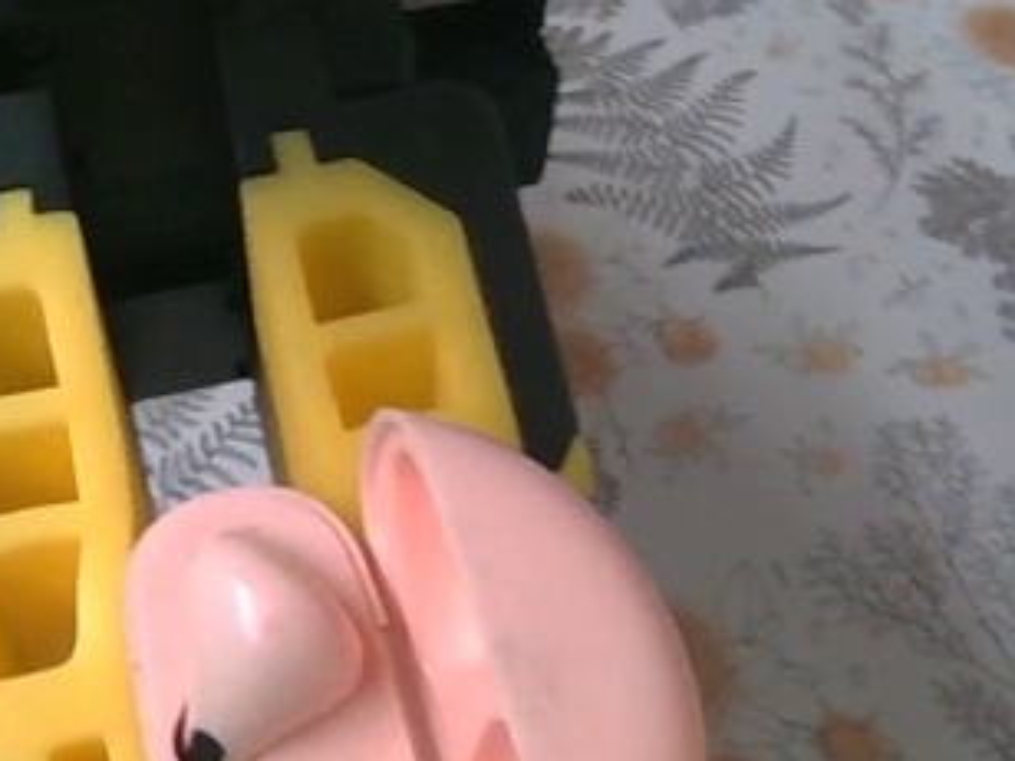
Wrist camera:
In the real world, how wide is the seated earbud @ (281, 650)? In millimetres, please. It's about 12 mm across.
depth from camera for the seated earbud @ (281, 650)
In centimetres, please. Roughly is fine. Depth: 9 cm.
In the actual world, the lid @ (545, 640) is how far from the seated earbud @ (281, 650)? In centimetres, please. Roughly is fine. Looks like 2 cm.
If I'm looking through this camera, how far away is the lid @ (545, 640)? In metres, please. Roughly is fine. About 0.09 m from the camera.
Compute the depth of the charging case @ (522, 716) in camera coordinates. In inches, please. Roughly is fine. The depth is 3 in.
